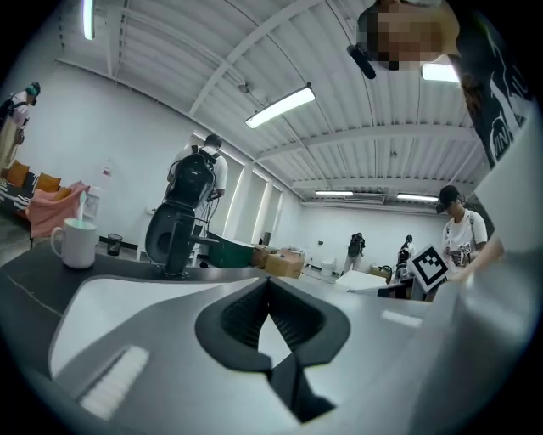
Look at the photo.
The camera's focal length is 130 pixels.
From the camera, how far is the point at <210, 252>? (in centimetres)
About 246.8 cm
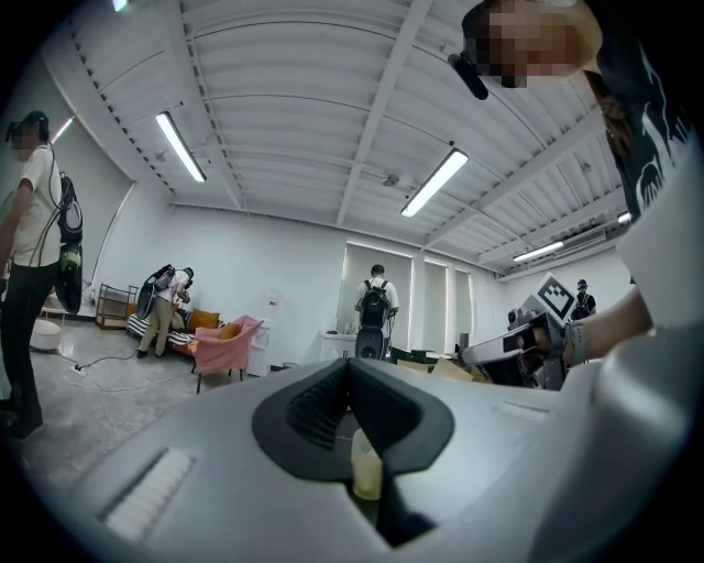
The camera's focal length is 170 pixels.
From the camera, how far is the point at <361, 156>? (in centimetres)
About 160.2 cm
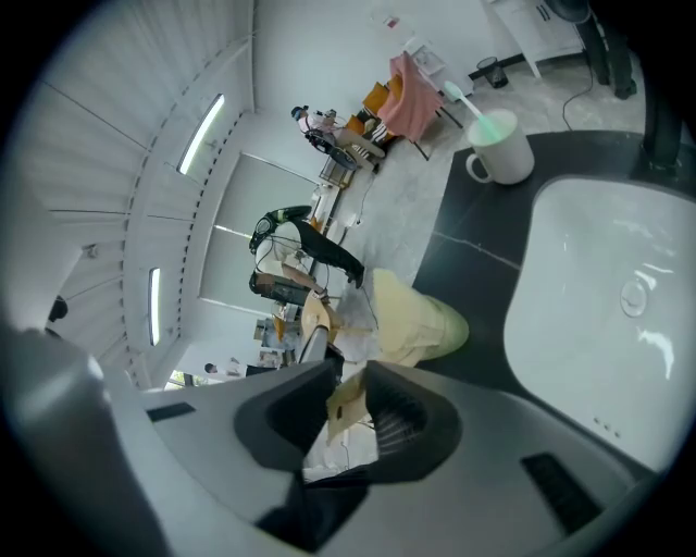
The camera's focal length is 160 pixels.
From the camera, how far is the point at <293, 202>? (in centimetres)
About 340.9 cm
